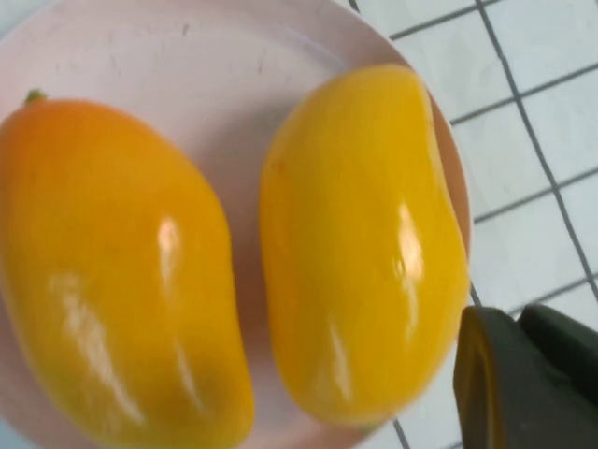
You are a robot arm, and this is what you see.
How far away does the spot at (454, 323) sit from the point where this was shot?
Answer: Approximately 0.175 meters
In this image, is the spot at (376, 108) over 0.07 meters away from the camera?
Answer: Yes
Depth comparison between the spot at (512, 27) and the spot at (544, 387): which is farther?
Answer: The spot at (512, 27)
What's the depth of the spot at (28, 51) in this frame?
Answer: Approximately 0.197 meters
